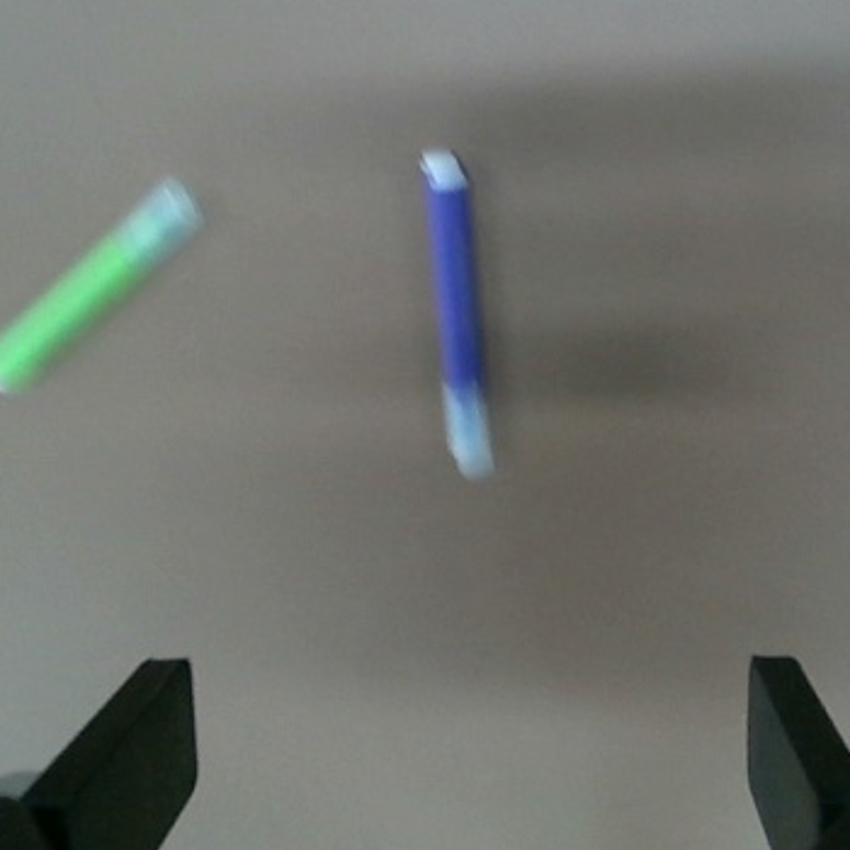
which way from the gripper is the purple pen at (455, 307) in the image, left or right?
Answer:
left
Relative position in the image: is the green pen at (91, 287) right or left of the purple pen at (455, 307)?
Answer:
left
